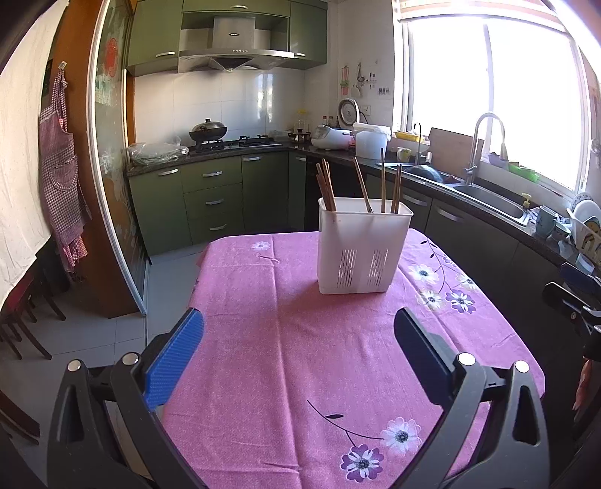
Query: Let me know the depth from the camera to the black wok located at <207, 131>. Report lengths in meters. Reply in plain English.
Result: 1.52 m from the camera.
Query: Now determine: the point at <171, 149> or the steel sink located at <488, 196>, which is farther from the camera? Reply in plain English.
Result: The point at <171, 149> is the farther one.
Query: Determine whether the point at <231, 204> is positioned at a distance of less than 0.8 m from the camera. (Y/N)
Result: N
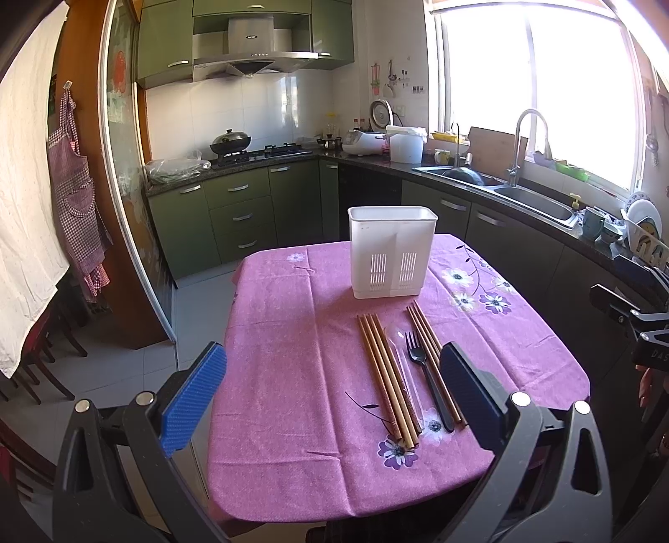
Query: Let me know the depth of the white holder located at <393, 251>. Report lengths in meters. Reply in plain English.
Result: 0.41 m from the camera.
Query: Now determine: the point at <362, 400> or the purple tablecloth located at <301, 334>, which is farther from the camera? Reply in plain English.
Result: The purple tablecloth located at <301, 334> is the farther one.
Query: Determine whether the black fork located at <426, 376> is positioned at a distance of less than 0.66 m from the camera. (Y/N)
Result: Y
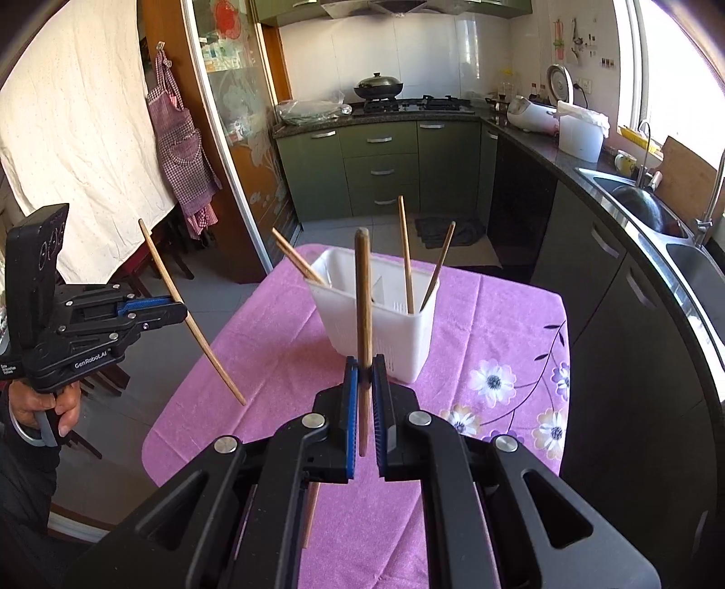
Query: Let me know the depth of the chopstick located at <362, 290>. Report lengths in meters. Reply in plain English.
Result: 0.11 m from the camera.
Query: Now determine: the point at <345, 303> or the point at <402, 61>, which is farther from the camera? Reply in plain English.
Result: The point at <402, 61> is the farther one.
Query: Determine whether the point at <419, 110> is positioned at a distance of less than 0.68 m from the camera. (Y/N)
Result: N
